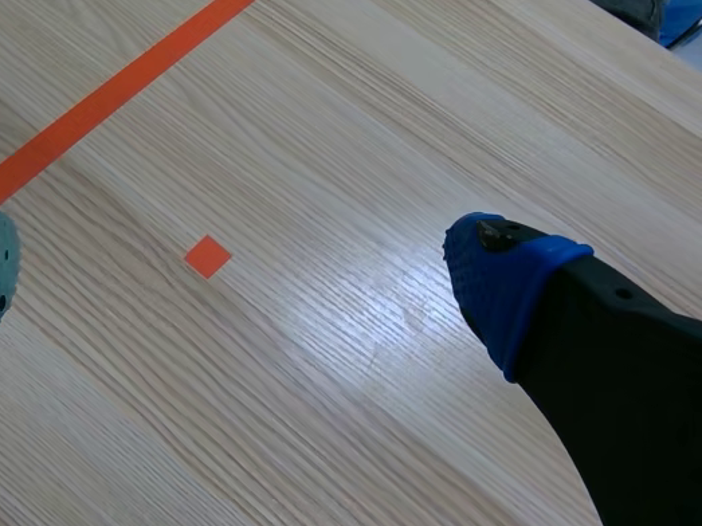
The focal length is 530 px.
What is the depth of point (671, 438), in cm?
6.4
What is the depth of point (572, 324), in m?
0.079
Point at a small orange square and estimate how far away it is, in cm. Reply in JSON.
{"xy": [208, 254], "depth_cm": 30.7}
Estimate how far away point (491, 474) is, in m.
0.283
